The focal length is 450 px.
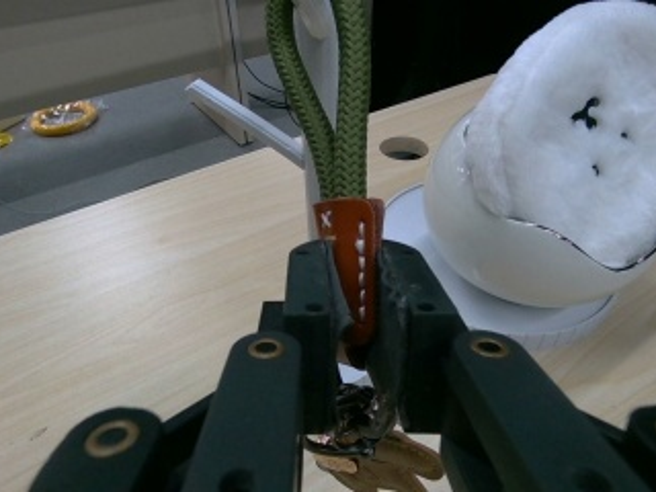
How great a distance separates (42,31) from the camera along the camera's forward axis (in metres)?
1.23

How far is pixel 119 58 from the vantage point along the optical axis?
137.4 centimetres

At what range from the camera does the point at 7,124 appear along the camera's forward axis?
1949 millimetres

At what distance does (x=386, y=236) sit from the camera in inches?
13.06

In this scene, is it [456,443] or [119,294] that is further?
[119,294]

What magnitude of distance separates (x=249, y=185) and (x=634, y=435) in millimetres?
378

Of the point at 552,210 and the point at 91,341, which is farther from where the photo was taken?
the point at 91,341

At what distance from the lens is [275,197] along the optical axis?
1.291ft

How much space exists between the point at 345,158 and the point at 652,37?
0.726ft

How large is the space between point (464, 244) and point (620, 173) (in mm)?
88

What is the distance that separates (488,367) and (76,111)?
2.35 meters

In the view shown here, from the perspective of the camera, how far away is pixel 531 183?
8.50 inches

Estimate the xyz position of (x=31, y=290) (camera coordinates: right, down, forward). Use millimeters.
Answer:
(-212, 32, 311)

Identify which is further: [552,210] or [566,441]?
[552,210]

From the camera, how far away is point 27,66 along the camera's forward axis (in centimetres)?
125.2

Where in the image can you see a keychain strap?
(335, 101)

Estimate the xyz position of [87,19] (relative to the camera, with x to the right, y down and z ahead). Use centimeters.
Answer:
(-70.2, -66.0, 127.1)

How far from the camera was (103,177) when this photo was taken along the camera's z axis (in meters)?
1.65
